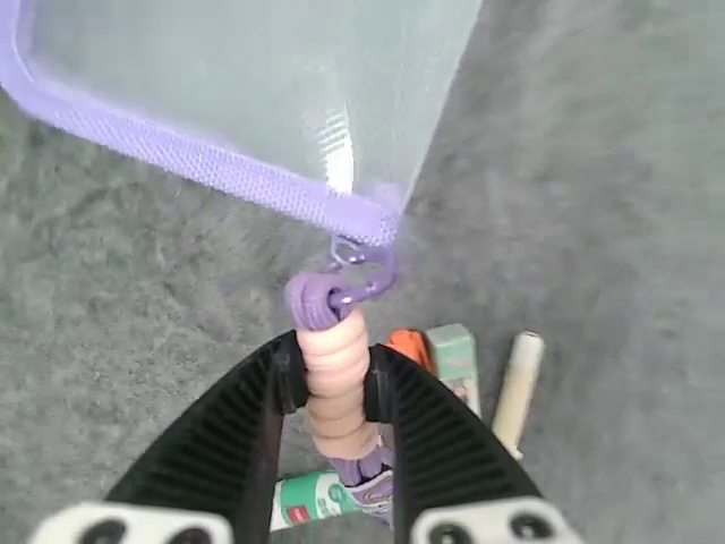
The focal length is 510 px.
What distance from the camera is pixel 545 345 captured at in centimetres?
23.6

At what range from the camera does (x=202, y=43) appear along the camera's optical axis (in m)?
0.18

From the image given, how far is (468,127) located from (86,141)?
14.0 centimetres

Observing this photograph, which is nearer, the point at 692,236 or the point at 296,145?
the point at 296,145

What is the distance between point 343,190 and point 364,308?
51 millimetres

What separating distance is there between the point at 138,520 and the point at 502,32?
0.19 meters

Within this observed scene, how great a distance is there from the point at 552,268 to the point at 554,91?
7.3 cm

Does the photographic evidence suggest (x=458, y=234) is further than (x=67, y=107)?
Yes

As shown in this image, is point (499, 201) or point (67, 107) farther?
point (499, 201)

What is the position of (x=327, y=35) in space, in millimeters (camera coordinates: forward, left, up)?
(180, 16, 83)

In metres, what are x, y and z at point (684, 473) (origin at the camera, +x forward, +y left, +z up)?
(0.274, -0.167, -0.107)

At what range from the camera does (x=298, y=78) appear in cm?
18.4

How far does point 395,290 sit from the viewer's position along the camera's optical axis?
0.711 ft

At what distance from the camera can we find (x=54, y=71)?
0.17 meters

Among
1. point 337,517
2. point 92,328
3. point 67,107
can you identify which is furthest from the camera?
point 337,517

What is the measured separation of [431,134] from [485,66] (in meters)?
0.03

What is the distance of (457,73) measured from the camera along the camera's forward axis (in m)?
0.19

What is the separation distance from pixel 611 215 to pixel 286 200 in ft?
0.45

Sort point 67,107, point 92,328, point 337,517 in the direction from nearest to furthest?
point 67,107, point 92,328, point 337,517

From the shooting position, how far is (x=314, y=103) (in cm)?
18.7

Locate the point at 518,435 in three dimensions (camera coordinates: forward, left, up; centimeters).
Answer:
(24.4, -6.9, -7.7)

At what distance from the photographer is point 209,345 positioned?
21.5cm

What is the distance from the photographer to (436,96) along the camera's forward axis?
7.56 inches
